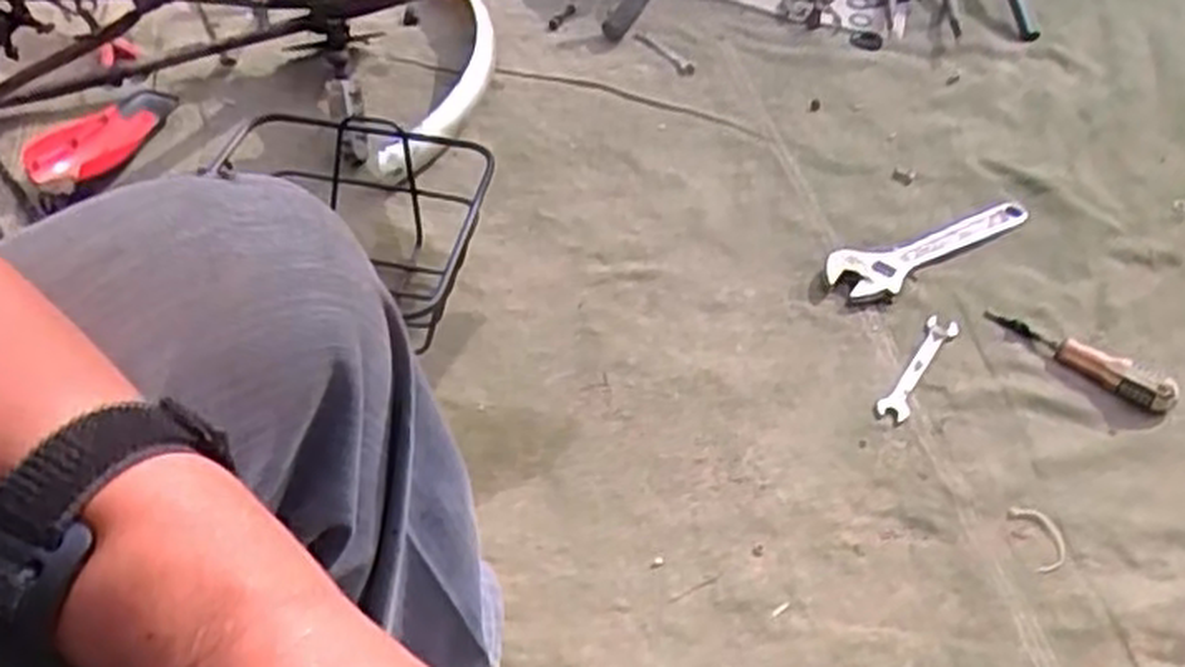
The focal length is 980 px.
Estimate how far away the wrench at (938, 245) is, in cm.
102.3
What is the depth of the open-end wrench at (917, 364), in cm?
93.7
